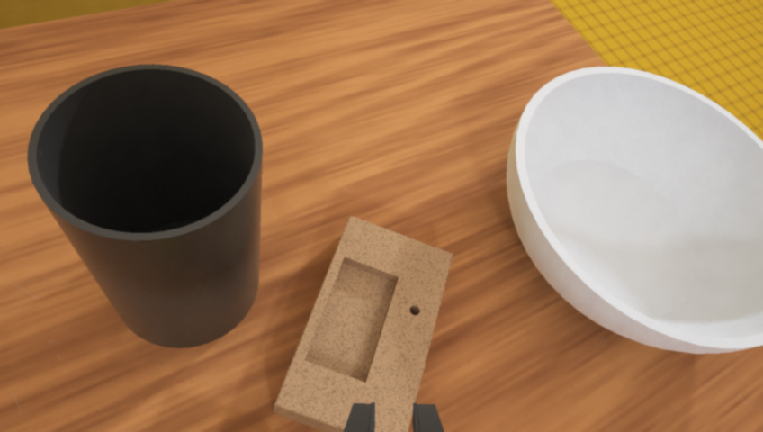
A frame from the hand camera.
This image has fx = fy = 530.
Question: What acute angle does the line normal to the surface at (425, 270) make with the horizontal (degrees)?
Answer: 90

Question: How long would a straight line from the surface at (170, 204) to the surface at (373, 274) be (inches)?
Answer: 4

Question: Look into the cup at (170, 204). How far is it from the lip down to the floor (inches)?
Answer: 4

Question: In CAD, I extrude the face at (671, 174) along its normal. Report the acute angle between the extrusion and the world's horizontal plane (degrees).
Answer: 42

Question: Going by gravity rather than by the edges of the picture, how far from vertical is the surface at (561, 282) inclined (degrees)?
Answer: 15

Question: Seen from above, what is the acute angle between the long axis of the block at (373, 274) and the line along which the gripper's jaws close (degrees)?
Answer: 74

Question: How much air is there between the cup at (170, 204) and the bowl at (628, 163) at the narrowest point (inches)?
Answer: 5

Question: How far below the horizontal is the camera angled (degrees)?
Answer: 58

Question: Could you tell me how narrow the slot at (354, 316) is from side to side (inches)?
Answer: 1

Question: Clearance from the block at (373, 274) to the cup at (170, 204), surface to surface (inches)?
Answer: 1

